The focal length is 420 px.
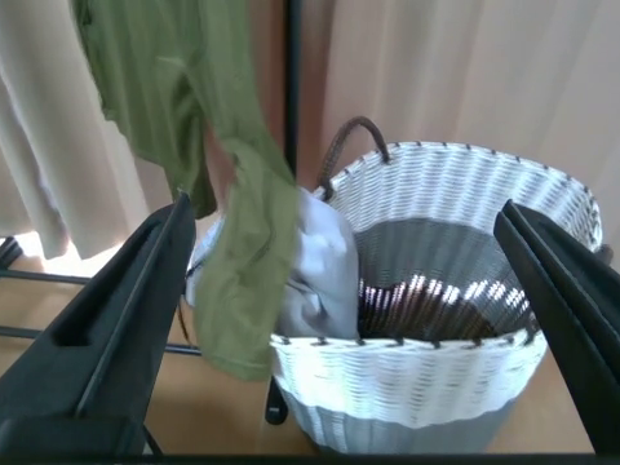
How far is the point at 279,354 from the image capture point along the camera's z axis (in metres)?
0.386

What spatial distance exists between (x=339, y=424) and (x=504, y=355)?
208 mm

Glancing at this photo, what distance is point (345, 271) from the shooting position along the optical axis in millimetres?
478

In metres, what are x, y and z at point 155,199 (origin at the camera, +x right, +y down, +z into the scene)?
(-0.340, -0.073, 0.943)

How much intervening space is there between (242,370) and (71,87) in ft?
2.168

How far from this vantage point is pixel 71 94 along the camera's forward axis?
2.560 ft

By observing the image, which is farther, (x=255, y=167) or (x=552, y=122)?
(x=552, y=122)

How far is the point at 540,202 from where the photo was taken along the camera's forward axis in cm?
61.1

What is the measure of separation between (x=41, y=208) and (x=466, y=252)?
0.901m

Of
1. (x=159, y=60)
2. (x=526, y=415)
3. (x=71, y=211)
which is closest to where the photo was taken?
(x=159, y=60)

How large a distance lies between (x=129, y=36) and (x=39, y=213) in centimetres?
59.2

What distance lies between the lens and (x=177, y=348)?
811 mm

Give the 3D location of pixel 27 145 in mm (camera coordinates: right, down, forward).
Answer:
(-570, -177, 860)

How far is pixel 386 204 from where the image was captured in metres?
0.648

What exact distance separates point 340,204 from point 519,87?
1.525 ft

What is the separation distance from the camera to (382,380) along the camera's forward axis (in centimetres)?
37.7

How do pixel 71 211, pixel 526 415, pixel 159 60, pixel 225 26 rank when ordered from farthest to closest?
pixel 71 211 → pixel 526 415 → pixel 159 60 → pixel 225 26

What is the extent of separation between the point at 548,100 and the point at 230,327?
28.91 inches

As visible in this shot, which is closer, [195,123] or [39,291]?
[195,123]

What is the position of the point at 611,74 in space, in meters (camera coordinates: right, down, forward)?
(0.511, -0.268, 0.698)

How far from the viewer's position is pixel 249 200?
0.404 metres

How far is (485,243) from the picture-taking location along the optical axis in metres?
0.692
